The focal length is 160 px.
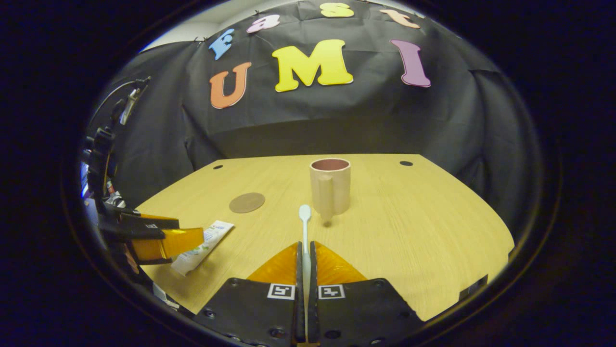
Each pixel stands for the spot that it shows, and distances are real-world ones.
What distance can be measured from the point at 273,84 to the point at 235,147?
0.40m

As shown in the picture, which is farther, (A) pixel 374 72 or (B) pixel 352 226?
(A) pixel 374 72

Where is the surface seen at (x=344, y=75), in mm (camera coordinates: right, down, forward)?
(148, -488, 503)

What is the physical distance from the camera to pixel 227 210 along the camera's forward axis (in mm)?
318

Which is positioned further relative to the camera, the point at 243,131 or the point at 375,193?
the point at 243,131

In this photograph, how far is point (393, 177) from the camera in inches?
15.79

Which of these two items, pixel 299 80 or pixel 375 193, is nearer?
pixel 375 193

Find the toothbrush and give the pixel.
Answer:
(304,226)

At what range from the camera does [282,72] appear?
55.5cm

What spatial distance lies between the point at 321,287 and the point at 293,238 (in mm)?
172

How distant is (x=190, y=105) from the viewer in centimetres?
58.3

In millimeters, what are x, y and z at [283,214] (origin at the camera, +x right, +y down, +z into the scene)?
(-53, 83, 296)

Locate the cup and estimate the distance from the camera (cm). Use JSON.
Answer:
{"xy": [330, 186], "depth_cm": 22.4}

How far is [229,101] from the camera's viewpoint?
62.1 cm

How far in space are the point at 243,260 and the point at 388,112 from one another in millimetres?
707

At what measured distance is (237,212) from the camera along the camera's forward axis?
30.7cm

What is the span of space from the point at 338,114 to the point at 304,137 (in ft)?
0.62

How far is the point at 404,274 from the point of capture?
13.4 centimetres

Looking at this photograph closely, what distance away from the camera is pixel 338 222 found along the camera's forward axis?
0.850 feet
